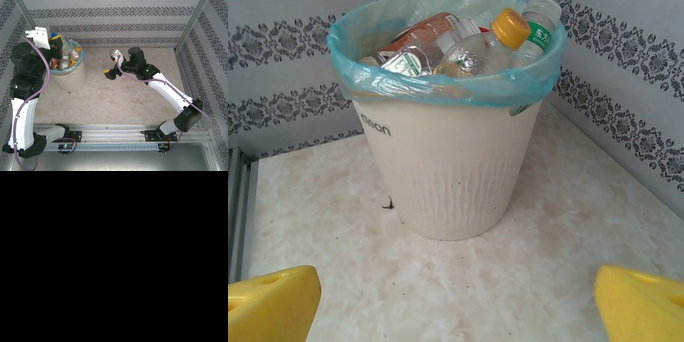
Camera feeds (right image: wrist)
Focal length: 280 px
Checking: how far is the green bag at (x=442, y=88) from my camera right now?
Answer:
23.1 cm
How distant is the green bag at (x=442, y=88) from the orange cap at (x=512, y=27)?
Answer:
7.4 cm
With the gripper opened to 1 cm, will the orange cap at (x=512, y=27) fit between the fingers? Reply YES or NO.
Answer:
NO
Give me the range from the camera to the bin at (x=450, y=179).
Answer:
33.7 cm
